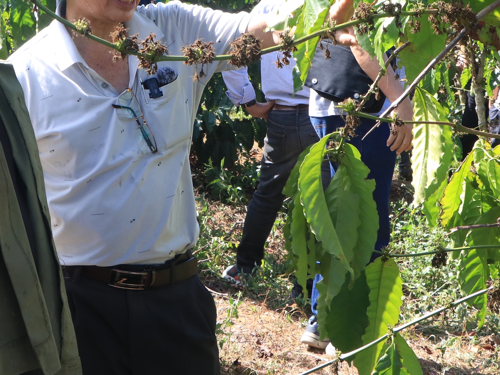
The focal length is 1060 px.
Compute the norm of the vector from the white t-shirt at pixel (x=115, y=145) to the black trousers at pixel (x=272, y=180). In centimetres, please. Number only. 222
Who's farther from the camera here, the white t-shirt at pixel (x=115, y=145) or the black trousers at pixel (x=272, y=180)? black trousers
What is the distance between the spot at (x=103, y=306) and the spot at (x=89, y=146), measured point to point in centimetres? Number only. 35
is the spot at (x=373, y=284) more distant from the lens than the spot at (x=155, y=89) no
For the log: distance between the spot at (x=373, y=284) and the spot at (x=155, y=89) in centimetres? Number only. 82
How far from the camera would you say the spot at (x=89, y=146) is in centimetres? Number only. 234
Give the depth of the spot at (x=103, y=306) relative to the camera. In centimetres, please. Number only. 231
